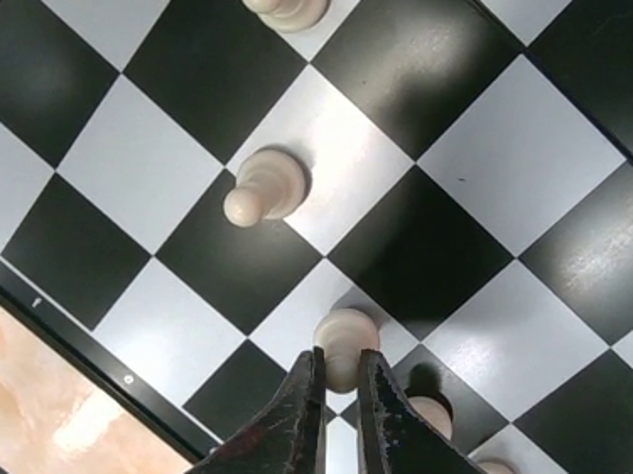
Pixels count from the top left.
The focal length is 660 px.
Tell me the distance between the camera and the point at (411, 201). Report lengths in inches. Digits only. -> 5.9
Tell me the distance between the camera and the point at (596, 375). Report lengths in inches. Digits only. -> 6.0
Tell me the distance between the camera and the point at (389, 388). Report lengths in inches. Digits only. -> 4.5
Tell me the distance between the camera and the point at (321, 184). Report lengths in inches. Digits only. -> 6.1
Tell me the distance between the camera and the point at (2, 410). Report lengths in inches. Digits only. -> 8.8
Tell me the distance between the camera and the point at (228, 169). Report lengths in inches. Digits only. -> 6.2
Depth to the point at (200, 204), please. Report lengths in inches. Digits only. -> 6.4
